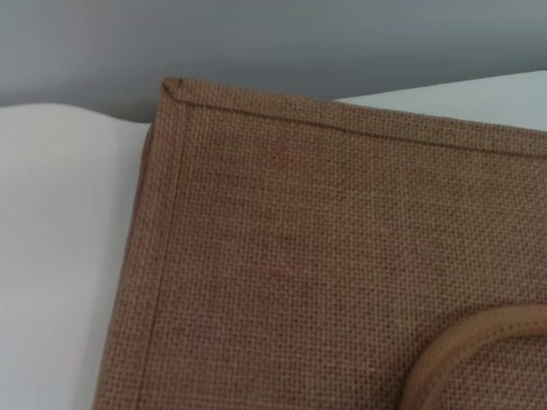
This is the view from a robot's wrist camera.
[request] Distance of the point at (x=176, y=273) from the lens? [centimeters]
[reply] around 20.2 centimeters
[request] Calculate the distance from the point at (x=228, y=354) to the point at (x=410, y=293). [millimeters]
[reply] around 75 millimeters
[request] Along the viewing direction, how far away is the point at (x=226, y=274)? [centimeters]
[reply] around 20.3 centimeters
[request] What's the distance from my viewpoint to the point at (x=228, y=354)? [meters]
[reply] around 0.192 meters
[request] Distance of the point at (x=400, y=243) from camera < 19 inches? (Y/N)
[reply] Y
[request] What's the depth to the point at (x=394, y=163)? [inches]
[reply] around 8.9 inches
